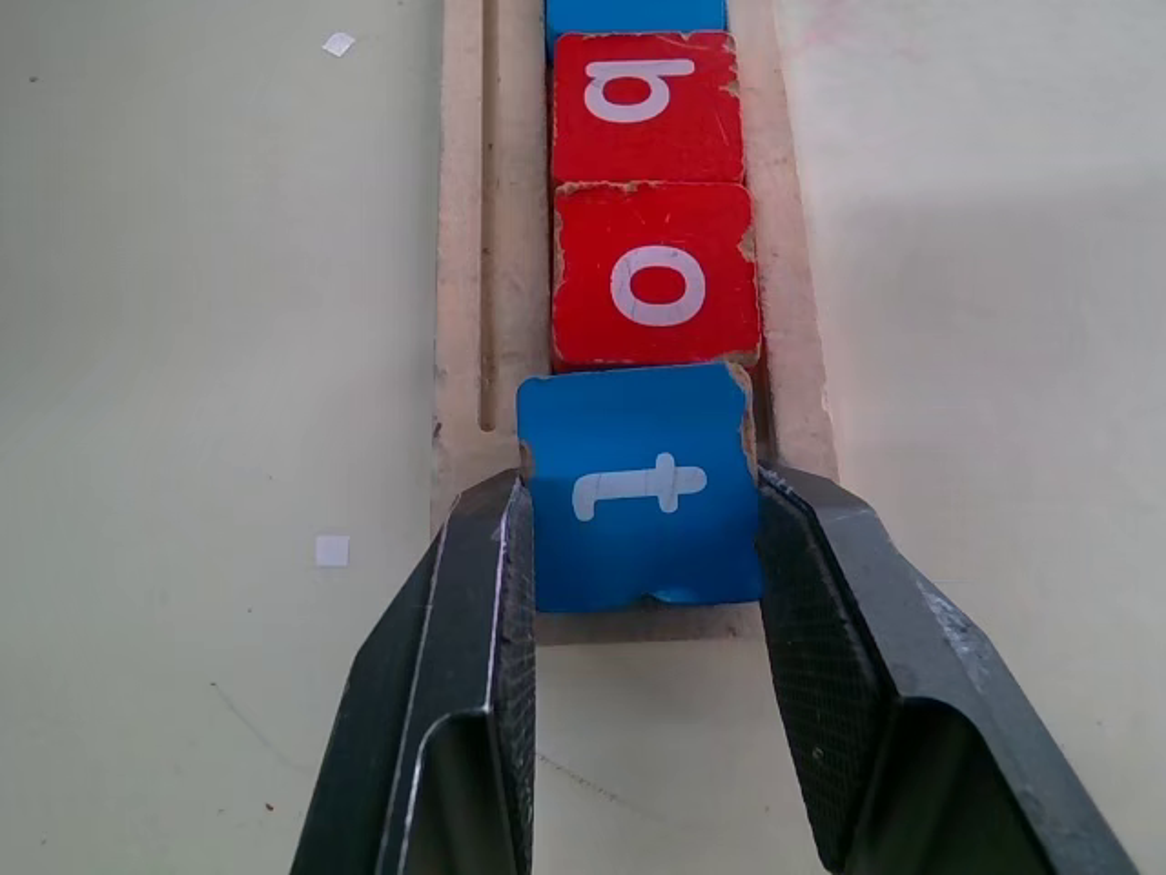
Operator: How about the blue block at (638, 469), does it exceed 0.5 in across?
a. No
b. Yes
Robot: b
